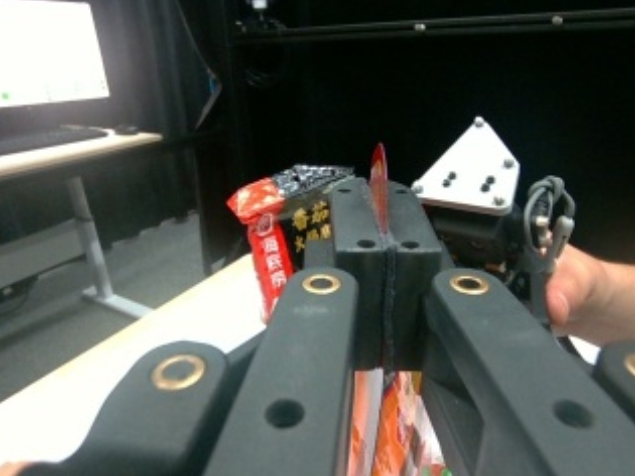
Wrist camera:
Pixel x=162, y=69 vs pixel x=357, y=73, which is nearer the lens?
pixel x=357, y=73
I need to know which is nearer the camera, pixel x=178, y=120 or pixel x=569, y=140.
pixel x=569, y=140
Compare the depth of pixel x=482, y=57 and pixel x=174, y=113; which is closer to the camera?
pixel x=482, y=57
